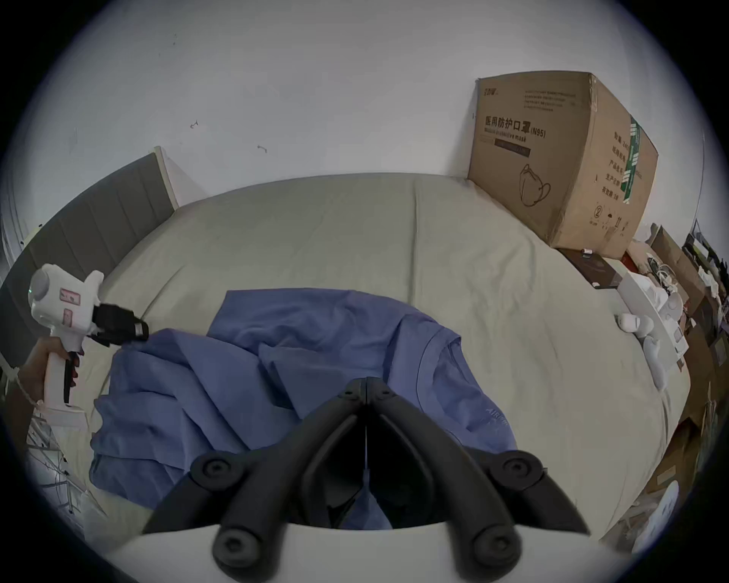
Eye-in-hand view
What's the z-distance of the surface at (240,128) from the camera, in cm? 65 cm
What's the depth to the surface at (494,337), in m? 0.24 m
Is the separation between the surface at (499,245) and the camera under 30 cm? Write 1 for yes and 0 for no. 0
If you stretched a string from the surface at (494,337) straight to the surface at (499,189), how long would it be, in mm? 661 mm
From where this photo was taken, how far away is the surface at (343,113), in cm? 67 cm
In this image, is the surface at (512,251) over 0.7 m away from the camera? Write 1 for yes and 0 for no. 0
